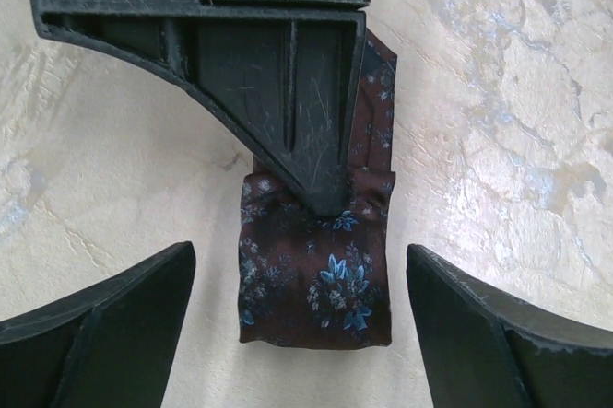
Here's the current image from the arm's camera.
tool tip to the necktie, distance please
0.022 metres.
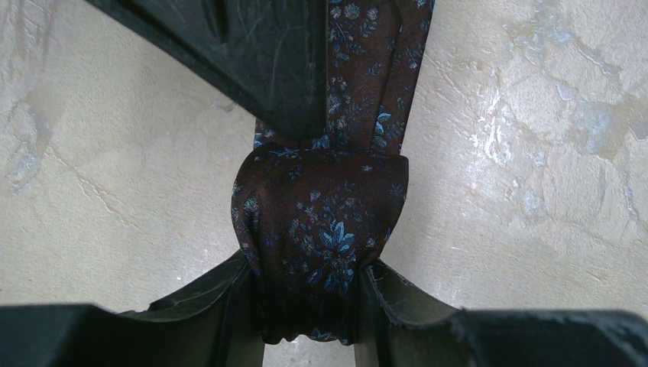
tool tip to the dark brown-black patterned fabric necktie, distance please
0.036 metres.
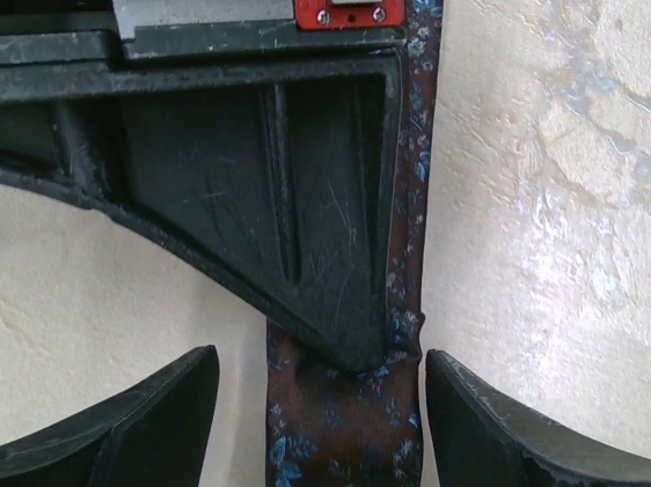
tool tip to the necktie, distance please
0.018 metres.
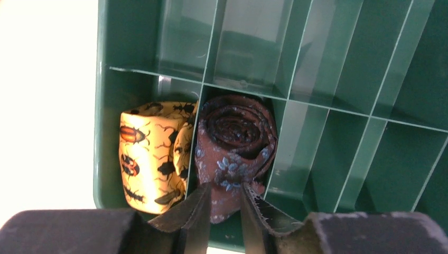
tool tip to the divider near (409, 146), distance please
0.166 metres.
